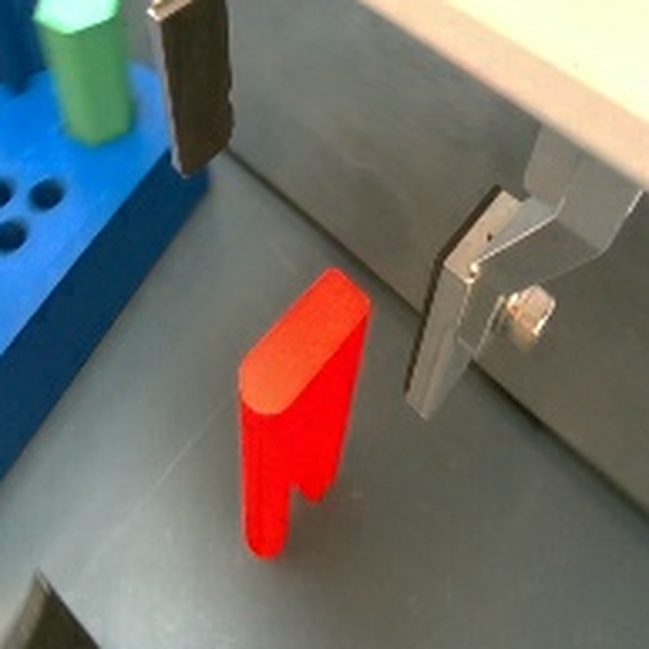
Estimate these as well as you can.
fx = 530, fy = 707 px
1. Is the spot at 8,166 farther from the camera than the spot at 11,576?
yes
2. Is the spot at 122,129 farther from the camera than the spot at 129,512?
yes
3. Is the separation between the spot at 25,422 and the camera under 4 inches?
no
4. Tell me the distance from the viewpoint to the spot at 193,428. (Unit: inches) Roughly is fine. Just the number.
10
